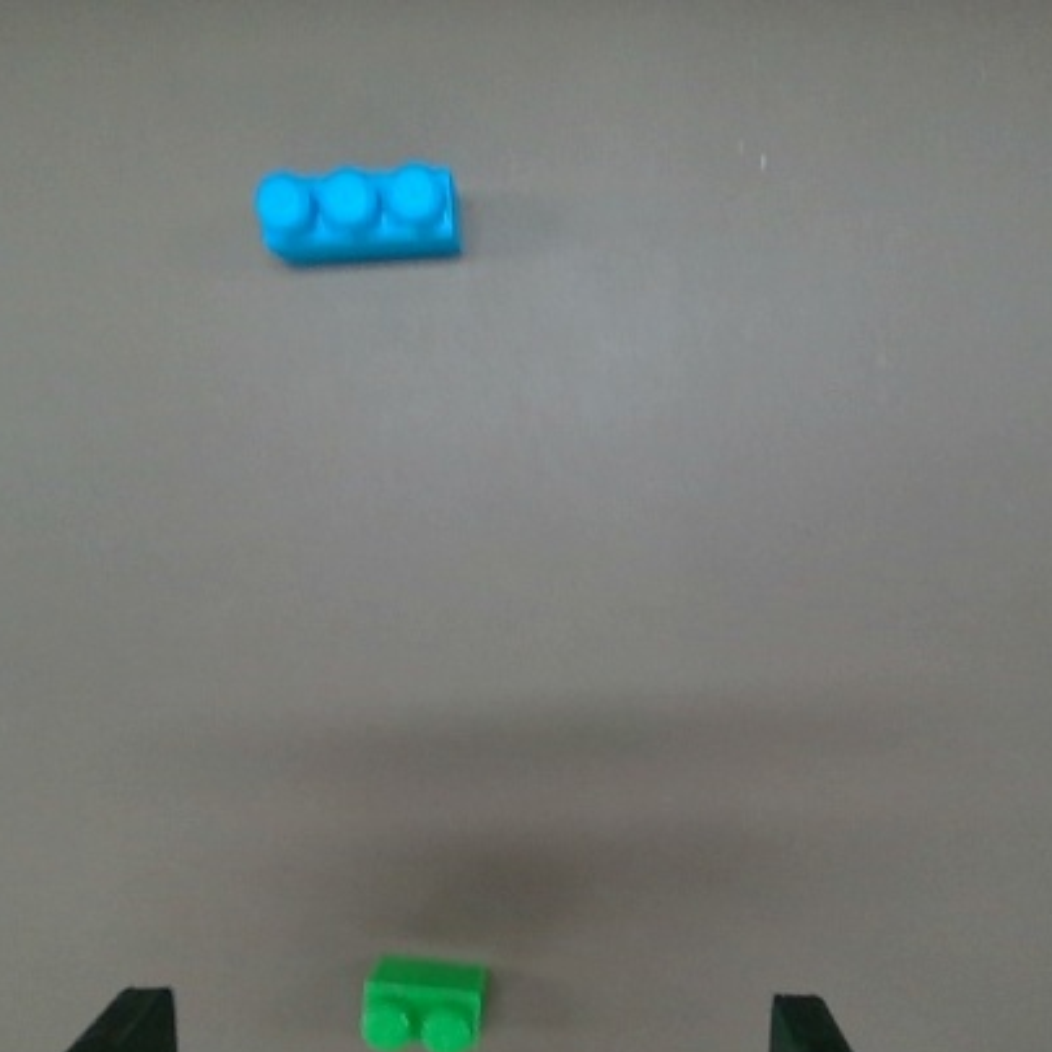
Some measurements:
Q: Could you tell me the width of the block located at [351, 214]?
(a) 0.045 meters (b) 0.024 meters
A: (a) 0.045 meters
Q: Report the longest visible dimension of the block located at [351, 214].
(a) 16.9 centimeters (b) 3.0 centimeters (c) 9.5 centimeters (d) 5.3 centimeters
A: (c) 9.5 centimeters
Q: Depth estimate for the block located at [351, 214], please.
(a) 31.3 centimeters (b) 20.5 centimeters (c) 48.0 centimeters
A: (c) 48.0 centimeters
